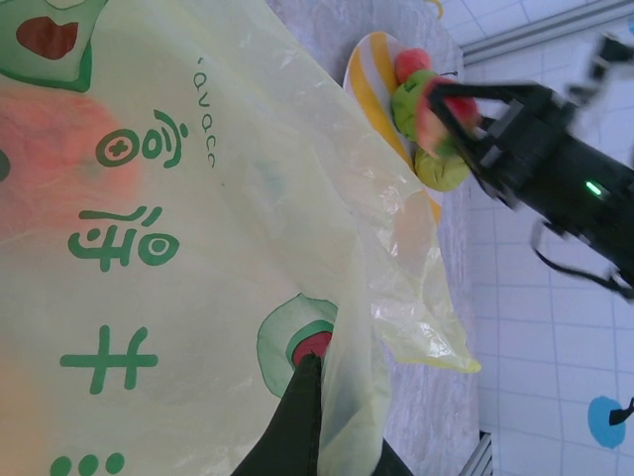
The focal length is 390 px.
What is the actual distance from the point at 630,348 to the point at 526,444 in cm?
24.9

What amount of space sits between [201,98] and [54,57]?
66mm

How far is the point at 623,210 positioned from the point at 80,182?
31.2 centimetres

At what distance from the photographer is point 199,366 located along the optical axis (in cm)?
22.1

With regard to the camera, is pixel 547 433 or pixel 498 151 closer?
pixel 498 151

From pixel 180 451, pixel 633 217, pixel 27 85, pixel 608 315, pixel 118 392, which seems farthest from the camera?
pixel 608 315

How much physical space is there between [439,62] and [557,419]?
637 mm

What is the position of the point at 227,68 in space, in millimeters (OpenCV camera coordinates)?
(-46, -89, 201)

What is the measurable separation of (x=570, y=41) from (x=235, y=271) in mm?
737

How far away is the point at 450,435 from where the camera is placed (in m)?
0.566

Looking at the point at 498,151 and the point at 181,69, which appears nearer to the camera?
the point at 181,69

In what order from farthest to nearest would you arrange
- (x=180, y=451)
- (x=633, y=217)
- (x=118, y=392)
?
(x=633, y=217) → (x=180, y=451) → (x=118, y=392)

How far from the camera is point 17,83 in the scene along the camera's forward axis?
0.164m

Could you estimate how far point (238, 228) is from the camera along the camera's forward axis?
0.224 metres

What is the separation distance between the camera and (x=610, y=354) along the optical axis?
62.8cm

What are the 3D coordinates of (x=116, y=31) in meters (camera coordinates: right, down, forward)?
(-0.099, -0.103, 0.191)

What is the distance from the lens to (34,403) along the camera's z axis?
0.531ft

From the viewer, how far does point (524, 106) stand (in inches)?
10.18

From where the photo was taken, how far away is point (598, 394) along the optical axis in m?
0.639

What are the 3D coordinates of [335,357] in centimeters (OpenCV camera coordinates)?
(0.4, 2.5, 8.4)

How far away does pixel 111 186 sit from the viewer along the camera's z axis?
0.629 ft

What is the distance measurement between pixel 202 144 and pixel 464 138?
187 millimetres

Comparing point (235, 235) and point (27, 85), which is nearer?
point (27, 85)
